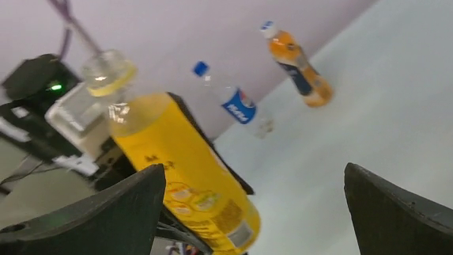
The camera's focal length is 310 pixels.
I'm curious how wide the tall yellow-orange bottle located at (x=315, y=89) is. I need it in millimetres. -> 50 millimeters
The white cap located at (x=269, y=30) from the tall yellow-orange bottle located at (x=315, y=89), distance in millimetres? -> 162 millimeters
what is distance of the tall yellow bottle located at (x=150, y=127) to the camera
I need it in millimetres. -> 205 millimeters
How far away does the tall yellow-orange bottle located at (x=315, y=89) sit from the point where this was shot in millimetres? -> 662 millimeters
